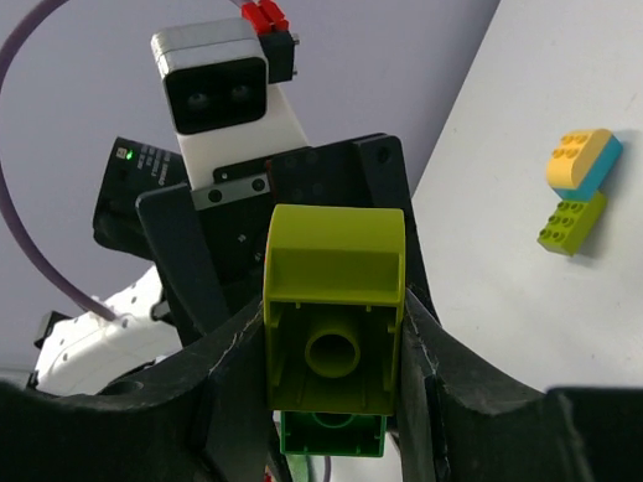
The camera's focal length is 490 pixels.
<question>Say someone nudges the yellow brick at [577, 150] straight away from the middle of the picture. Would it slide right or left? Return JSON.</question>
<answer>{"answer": "right"}</answer>
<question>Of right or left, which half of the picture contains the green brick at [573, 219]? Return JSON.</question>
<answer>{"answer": "right"}</answer>
